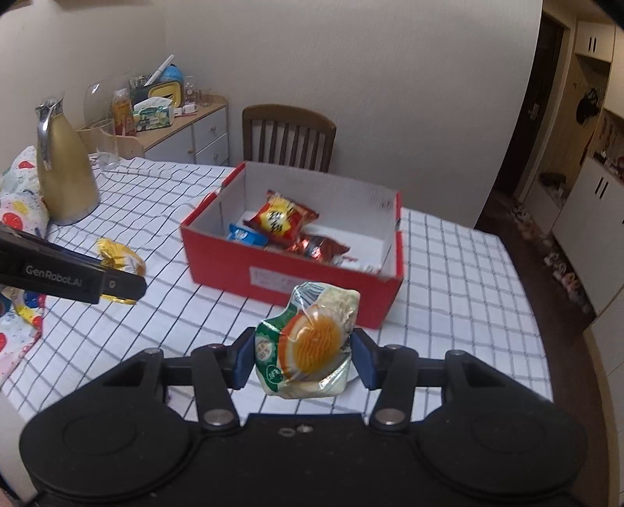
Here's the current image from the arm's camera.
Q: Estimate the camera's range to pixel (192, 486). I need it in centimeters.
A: Its depth is about 3.6 centimeters.
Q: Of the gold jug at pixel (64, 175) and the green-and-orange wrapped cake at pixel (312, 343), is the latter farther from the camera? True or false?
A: false
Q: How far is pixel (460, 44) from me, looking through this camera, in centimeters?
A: About 75.8 centimeters.
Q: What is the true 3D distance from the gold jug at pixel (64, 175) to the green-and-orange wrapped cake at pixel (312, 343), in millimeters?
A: Close to 632 millimeters.
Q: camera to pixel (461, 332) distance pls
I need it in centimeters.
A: Somewhere near 39.2 centimeters.
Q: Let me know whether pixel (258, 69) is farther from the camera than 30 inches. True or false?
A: true
